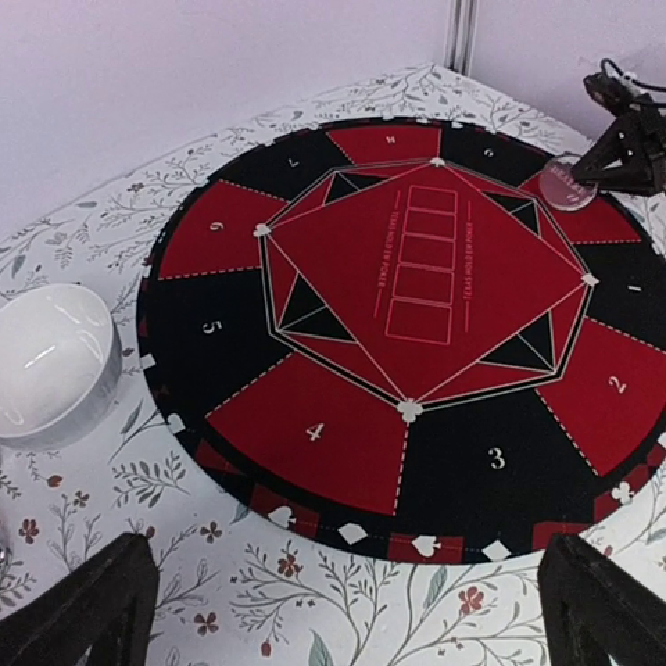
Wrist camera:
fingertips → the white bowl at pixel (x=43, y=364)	286 mm
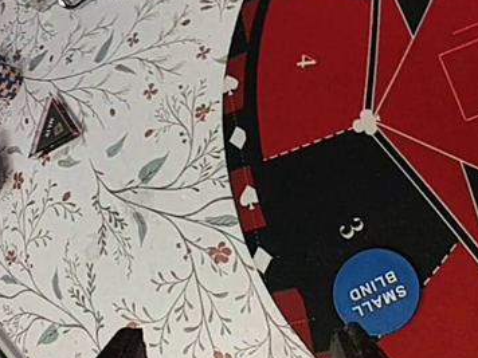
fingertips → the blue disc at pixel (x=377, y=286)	161 mm
